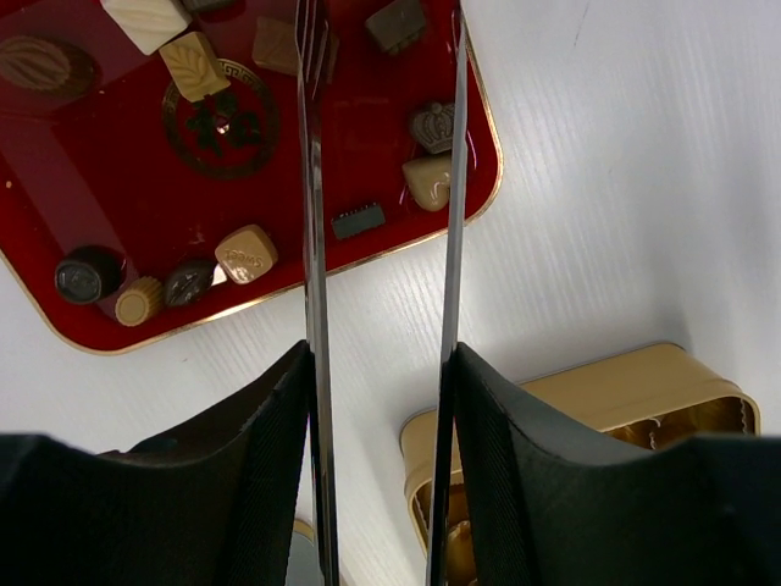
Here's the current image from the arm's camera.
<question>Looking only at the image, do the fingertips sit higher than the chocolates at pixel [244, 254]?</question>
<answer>No.</answer>
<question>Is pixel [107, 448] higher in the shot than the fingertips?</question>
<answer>No.</answer>
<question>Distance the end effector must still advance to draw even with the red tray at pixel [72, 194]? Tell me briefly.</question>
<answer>The red tray at pixel [72, 194]: 11.0 centimetres.</answer>
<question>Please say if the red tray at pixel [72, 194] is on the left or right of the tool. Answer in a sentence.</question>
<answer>For the red tray at pixel [72, 194], it's left.</answer>
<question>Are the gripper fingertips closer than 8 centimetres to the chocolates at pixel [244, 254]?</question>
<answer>No</answer>
